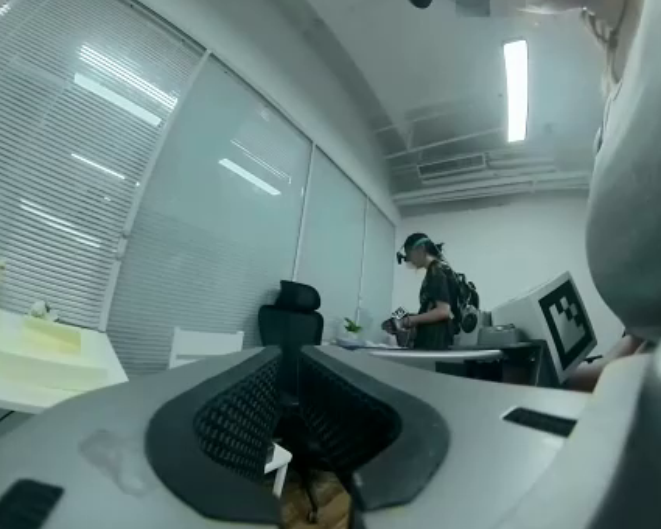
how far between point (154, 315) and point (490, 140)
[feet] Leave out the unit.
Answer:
13.2
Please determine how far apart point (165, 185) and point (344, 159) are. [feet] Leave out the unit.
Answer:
5.9
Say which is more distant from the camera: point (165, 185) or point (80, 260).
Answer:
point (165, 185)
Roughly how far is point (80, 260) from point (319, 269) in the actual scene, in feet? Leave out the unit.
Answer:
5.1
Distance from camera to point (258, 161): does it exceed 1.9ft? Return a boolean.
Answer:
True
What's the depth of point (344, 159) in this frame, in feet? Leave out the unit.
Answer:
7.4
